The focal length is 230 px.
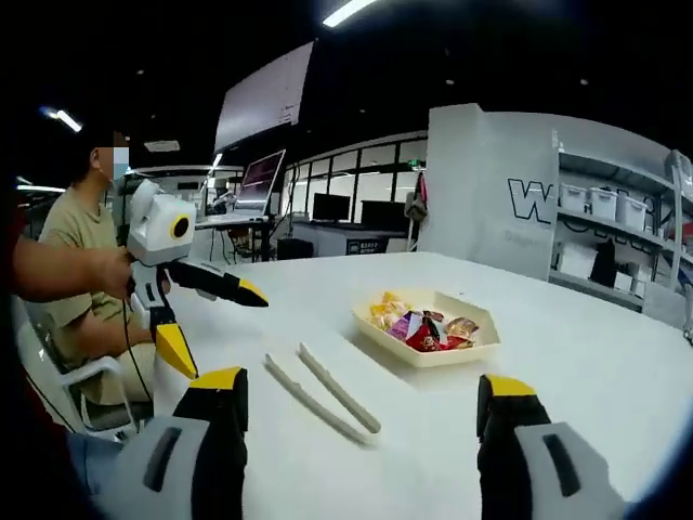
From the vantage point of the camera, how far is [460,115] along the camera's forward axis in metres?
2.19

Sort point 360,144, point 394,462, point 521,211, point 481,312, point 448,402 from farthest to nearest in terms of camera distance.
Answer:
point 360,144 → point 521,211 → point 481,312 → point 448,402 → point 394,462

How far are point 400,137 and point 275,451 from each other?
4.23 m

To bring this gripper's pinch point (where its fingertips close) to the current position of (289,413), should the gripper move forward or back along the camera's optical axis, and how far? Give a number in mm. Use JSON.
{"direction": "forward", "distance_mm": 32}

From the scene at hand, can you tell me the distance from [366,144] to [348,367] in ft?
15.03

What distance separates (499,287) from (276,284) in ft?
2.11

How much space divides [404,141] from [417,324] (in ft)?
13.32

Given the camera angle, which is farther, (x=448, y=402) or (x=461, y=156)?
(x=461, y=156)

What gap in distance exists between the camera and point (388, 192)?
392.4 centimetres

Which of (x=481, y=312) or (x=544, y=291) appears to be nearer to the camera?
(x=481, y=312)

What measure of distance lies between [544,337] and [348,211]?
304.9 centimetres

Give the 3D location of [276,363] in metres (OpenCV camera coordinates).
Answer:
(-0.085, 0.093, 0.209)

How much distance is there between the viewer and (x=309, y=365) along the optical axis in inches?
9.11

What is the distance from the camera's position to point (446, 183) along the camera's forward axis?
2510 mm

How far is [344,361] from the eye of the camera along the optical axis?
24.7 centimetres

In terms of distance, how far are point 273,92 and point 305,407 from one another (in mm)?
891

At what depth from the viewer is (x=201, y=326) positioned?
26.4 cm

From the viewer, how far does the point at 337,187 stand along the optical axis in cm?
475.1

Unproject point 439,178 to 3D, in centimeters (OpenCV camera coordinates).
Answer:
(98.6, -117.2, 256.1)

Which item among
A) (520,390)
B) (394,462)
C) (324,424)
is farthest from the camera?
(324,424)

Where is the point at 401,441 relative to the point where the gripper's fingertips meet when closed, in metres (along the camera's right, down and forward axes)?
(0.021, 0.077, 0.013)

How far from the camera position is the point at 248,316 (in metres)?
0.32

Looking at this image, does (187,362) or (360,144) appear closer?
(187,362)

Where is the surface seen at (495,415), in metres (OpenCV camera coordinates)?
(0.055, 0.058, 0.067)

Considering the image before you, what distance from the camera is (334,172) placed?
477.2 centimetres

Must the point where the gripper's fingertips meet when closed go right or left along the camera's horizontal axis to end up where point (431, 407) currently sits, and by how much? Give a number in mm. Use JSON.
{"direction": "right", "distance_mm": 55}

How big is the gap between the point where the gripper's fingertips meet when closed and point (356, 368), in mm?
120
